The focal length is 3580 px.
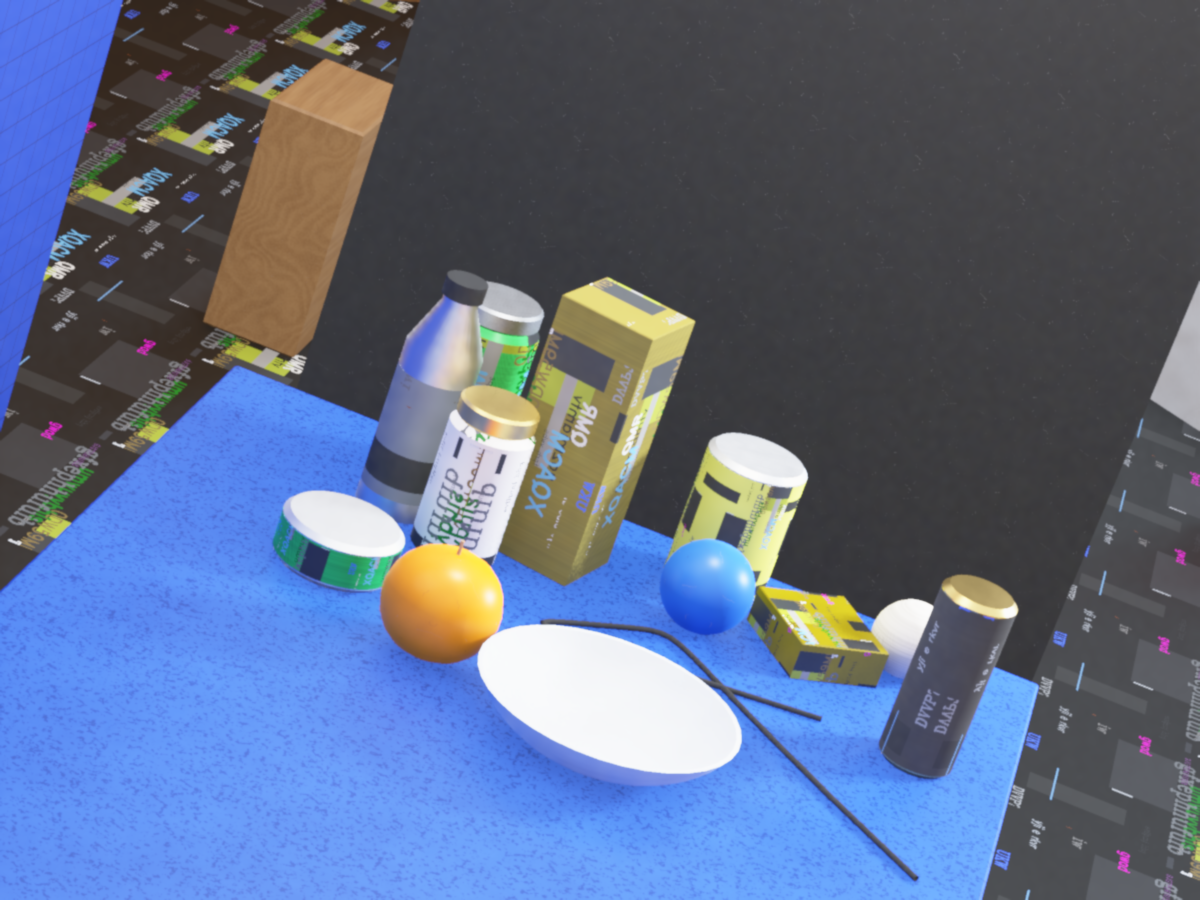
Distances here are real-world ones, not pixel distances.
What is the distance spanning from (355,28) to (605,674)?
4521 millimetres

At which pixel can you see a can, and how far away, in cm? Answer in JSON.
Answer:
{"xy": [947, 676], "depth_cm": 237.8}

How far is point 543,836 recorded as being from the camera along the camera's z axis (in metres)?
2.173

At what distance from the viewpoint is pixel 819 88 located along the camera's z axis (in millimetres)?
2834

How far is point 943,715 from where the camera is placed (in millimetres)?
2389

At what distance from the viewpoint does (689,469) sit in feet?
9.717

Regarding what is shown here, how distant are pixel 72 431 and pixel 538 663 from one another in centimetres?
250.4

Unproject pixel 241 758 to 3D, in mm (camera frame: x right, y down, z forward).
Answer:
(-214, 185, 2140)

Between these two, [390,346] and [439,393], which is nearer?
[439,393]

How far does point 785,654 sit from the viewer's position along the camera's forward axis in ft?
8.190

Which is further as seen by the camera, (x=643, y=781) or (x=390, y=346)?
(x=390, y=346)

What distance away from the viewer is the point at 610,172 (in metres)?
2.894

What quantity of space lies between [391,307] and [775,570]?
1.269 feet

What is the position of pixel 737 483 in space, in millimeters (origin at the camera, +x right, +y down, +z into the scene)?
(97, 24, 2513)

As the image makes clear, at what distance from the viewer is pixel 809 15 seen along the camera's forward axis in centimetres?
281.7

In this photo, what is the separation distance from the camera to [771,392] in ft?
9.595

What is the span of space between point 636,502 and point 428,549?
679mm

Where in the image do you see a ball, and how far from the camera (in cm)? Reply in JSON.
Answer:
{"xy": [707, 587], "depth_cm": 246.6}

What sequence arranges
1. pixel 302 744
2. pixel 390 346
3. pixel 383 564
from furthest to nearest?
pixel 390 346, pixel 383 564, pixel 302 744
